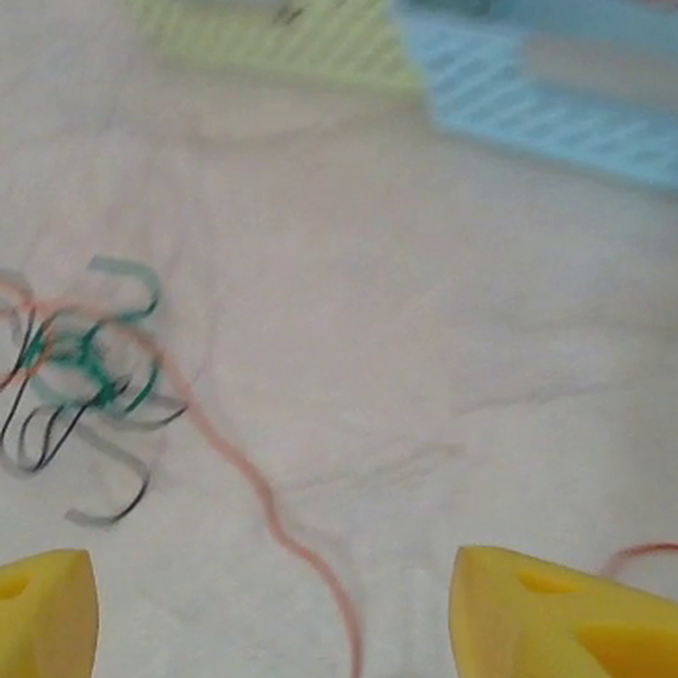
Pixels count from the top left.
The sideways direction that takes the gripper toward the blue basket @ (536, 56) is right.
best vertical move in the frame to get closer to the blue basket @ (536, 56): up
